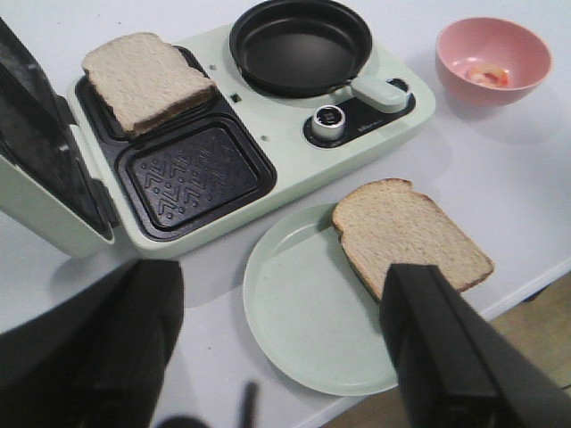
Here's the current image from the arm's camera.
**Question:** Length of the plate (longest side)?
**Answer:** around 6.5 inches

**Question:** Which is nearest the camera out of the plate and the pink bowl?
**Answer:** the plate

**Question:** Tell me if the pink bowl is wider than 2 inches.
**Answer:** yes

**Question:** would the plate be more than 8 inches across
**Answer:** no

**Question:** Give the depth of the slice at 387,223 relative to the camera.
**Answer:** around 16.7 inches

